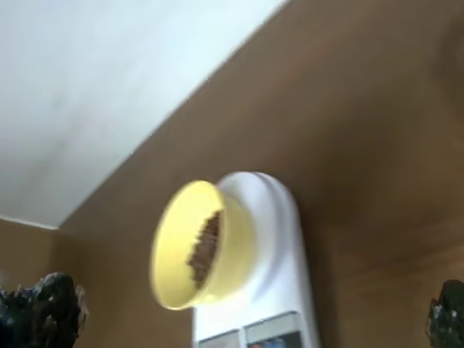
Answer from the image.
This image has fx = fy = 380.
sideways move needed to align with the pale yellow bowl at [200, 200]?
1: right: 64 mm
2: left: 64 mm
2
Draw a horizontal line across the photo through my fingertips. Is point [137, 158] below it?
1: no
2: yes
1
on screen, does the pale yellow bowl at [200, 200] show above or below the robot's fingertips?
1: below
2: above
2
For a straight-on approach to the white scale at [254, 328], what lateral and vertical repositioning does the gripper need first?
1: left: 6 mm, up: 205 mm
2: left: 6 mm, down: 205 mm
2
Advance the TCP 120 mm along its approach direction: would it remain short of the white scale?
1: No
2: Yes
2
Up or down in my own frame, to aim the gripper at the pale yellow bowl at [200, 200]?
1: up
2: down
2
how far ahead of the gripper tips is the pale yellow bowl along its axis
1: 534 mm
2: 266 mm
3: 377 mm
2
